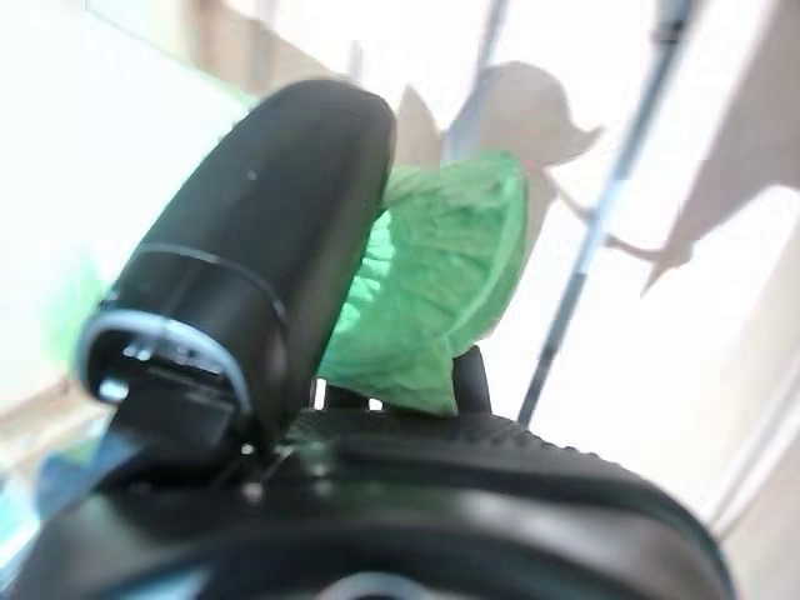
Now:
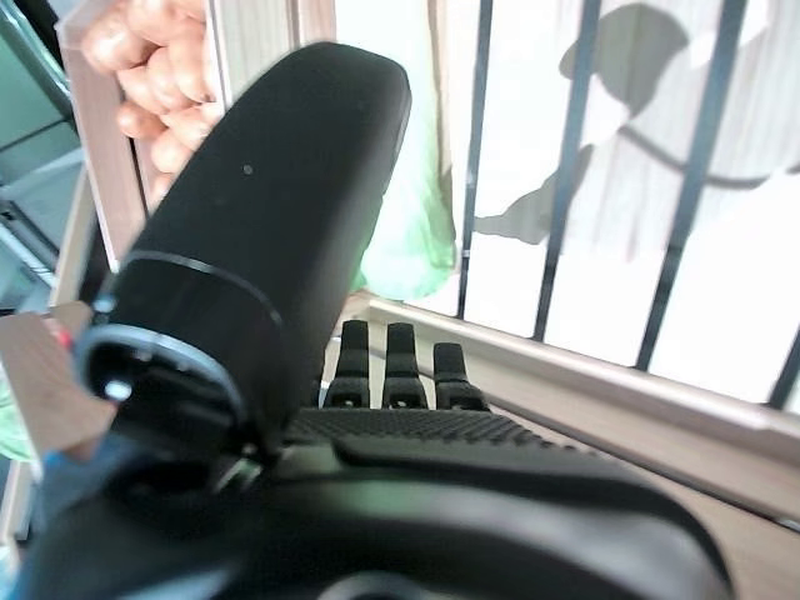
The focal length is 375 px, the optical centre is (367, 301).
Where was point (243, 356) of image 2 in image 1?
on the gripper
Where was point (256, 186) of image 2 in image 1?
on the gripper
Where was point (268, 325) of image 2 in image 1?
on the gripper
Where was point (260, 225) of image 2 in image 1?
on the gripper
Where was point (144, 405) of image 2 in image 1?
on the gripper
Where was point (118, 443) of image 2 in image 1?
on the gripper
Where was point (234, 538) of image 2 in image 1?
on the gripper
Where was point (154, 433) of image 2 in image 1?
on the gripper
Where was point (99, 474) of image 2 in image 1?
on the gripper
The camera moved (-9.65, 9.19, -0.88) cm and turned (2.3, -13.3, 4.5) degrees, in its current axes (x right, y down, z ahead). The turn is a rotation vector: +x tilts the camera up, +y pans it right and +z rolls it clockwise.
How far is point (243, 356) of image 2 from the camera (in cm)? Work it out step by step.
In image 1: it moves with the camera, so can't triangulate
Depth by eye ≈ 5.3 cm
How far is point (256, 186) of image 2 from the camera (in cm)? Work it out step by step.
In image 1: it moves with the camera, so can't triangulate
Depth by eye ≈ 6.4 cm
